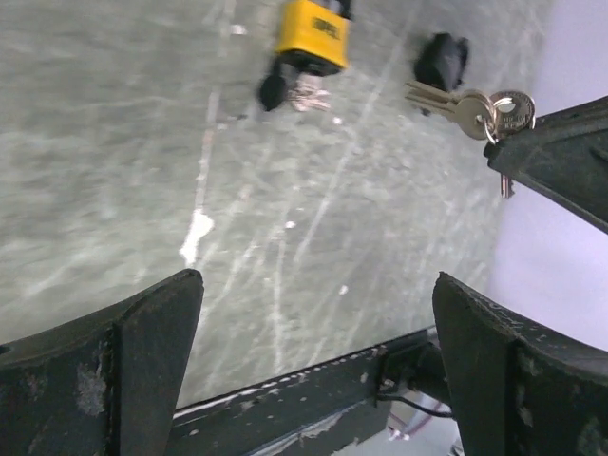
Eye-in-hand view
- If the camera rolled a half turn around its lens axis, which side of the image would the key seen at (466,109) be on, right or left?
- left
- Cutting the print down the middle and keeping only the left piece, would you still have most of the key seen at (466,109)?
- no
